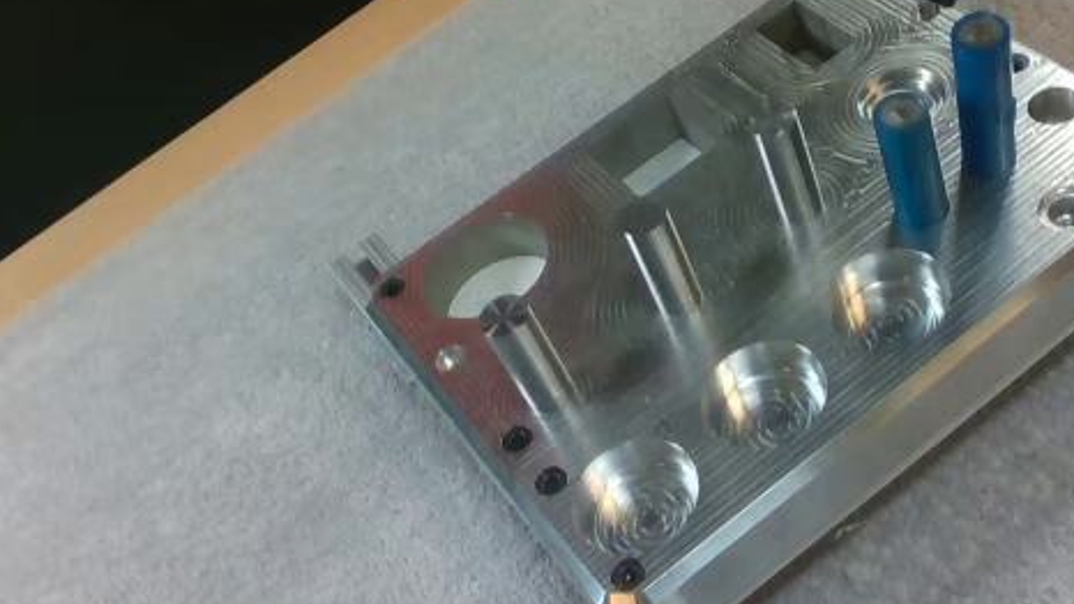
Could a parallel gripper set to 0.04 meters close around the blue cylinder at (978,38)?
Yes.

